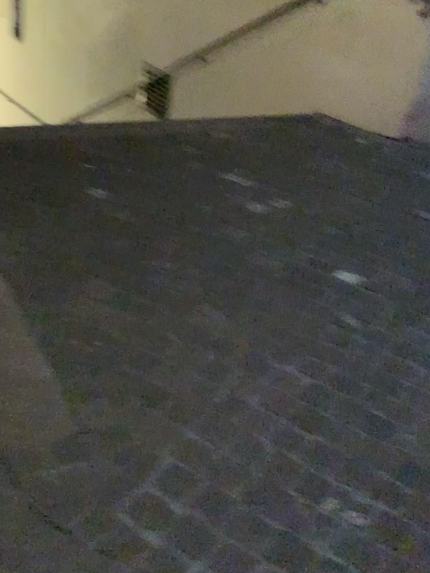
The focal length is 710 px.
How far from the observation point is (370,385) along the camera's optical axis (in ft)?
7.31

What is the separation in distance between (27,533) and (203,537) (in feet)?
1.28

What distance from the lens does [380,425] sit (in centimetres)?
207

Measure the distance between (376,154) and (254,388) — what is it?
7.88 ft

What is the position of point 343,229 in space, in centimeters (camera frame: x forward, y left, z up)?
(318, -56, 25)

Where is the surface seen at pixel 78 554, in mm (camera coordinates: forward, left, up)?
(1557, 292, -571)

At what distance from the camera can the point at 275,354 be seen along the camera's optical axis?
2.30m

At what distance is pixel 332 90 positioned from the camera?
468 cm

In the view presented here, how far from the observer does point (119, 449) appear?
6.06 ft

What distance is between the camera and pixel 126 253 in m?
2.77

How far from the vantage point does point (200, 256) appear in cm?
281

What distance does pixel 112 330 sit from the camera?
90.5 inches

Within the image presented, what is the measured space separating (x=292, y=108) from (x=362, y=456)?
3430 mm

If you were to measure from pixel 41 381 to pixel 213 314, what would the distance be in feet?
2.19

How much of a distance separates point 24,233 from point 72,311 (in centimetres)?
61

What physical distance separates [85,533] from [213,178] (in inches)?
88.7

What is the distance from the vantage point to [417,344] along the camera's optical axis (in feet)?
8.07

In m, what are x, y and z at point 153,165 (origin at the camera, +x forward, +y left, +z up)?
(3.65, 0.32, 0.63)
